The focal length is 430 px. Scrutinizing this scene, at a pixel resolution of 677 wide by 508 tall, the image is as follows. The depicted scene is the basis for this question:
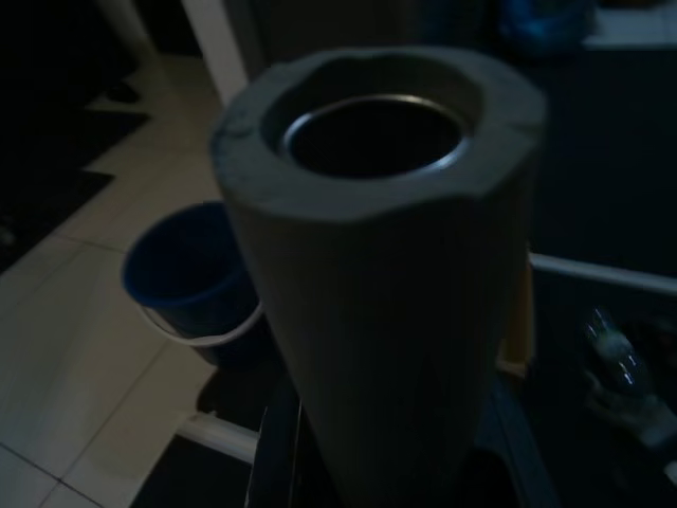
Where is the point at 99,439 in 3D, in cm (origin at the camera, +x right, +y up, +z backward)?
(-50.4, -40.3, -92.0)

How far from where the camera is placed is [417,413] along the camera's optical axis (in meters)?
0.065

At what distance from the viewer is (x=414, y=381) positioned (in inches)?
2.37

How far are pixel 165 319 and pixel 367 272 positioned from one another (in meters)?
0.897

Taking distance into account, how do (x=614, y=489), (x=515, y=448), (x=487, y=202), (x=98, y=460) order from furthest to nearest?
(x=98, y=460) > (x=614, y=489) > (x=515, y=448) > (x=487, y=202)

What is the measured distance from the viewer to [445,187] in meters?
0.046

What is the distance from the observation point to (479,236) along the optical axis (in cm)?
4.9

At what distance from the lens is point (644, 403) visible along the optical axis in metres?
0.760

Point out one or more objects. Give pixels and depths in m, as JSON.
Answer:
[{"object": "broom handle", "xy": [381, 222], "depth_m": 0.046}]

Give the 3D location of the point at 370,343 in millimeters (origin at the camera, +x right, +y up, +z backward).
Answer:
(4, -12, -55)

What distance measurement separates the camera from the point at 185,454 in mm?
855

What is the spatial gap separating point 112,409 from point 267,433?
1068 millimetres

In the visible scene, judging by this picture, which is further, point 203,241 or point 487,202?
point 203,241

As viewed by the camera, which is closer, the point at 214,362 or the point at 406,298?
the point at 406,298

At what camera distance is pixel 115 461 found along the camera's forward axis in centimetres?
88.4

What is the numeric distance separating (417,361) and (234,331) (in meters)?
0.878

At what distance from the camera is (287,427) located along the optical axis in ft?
0.224
